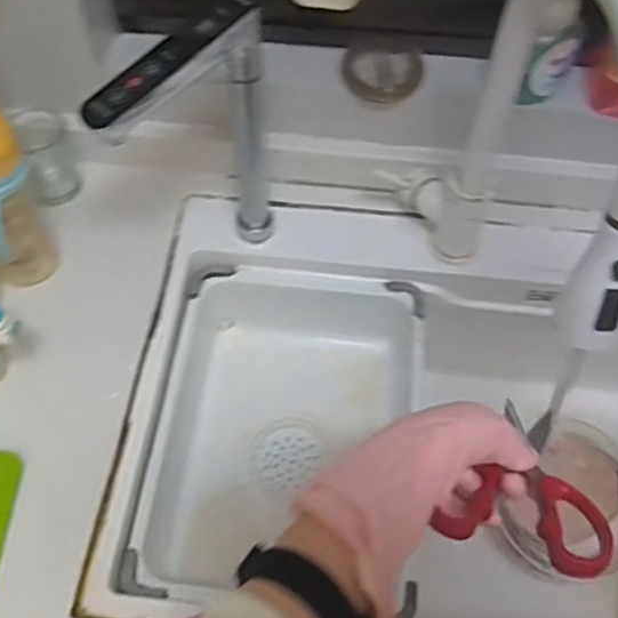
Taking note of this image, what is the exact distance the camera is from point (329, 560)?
14.21 inches

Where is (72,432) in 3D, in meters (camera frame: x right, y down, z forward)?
(-0.217, 0.113, 0.655)

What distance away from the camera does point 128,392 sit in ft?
2.229

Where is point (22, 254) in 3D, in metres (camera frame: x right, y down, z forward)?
(-0.277, -0.053, 0.694)

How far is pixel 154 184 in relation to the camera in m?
0.810

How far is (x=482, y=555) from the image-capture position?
786 millimetres

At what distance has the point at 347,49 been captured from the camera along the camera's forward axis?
0.763 meters

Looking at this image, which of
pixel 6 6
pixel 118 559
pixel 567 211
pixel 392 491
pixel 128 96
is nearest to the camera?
pixel 392 491

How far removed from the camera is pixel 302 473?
2.528ft

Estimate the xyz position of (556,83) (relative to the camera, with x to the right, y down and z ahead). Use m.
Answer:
(0.244, -0.222, 0.711)

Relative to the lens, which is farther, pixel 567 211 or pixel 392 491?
pixel 567 211

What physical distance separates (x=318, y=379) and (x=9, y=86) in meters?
0.459

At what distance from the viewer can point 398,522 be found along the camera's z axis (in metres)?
0.396

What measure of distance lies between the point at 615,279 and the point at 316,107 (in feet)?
1.297

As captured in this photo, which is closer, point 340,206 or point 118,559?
point 118,559

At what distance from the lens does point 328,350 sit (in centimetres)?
82.3

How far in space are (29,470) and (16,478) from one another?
1.2cm

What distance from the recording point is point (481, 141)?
70.2 centimetres

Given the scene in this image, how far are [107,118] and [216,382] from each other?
14.37 inches

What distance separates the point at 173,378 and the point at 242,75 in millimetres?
300

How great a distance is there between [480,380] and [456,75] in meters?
0.381

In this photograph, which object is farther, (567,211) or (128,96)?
(567,211)

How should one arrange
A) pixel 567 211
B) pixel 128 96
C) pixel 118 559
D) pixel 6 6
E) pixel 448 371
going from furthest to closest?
pixel 448 371 → pixel 567 211 → pixel 6 6 → pixel 118 559 → pixel 128 96
